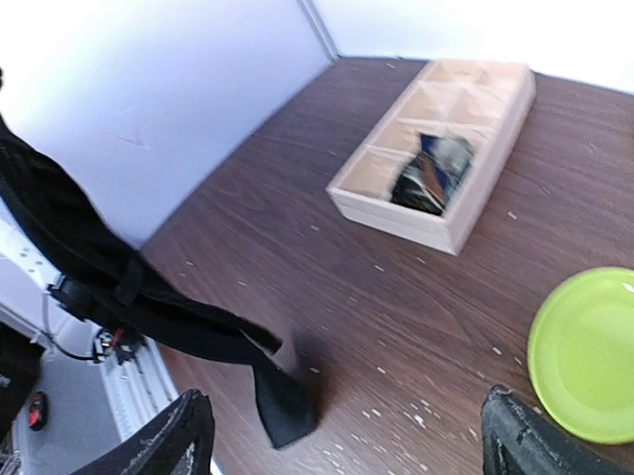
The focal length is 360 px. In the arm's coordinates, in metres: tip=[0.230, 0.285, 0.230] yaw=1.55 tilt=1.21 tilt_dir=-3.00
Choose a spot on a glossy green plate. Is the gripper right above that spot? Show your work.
Glossy green plate: pixel (597, 354)
Going straight down, the gripper lands at: (452, 457)
Offset right in the picture ≈ 0.140 m
Offset up in the picture ≈ 0.053 m
Picture right, in the arm's axes = (cos(yaw), sin(yaw)) = (cos(1.55), sin(1.55)) = (0.021, 1.000)
Picture up, in the arm's axes = (-sin(yaw), cos(yaw)) = (-1.000, 0.021)
Move = offset right × picture right + offset up × picture up = 0.140 × (0.021, 1.000) + 0.053 × (-1.000, 0.021) = (-0.050, 0.141) m
Target = tip + move = (0.230, 0.285) + (-0.050, 0.141) = (0.180, 0.426) m
Length of the move = √((-0.050)² + 0.141²) = 0.150 m
Lined up (within 0.02 m)? 0.150 ≥ 0.02, so no
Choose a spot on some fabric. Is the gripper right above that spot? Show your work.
Fabric: pixel (110, 274)
Going straight down, the gripper lands at: (452, 457)
Offset right in the picture ≈ -0.132 m
Offset up in the picture ≈ 0.071 m
Picture right, in the arm's axes = (cos(yaw), sin(yaw)) = (cos(1.55), sin(1.55)) = (0.021, 1.000)
Picture up, in the arm's axes = (-sin(yaw), cos(yaw)) = (-1.000, 0.021)
Move = offset right × picture right + offset up × picture up = -0.132 × (0.021, 1.000) + 0.071 × (-1.000, 0.021) = (-0.074, -0.131) m
Target = tip + move = (0.230, 0.285) + (-0.074, -0.131) = (0.156, 0.154) m
Length of the move = √((-0.074)² + (-0.131)²) = 0.150 m
Lined up (within 0.02 m)? 0.150 ≥ 0.02, so no
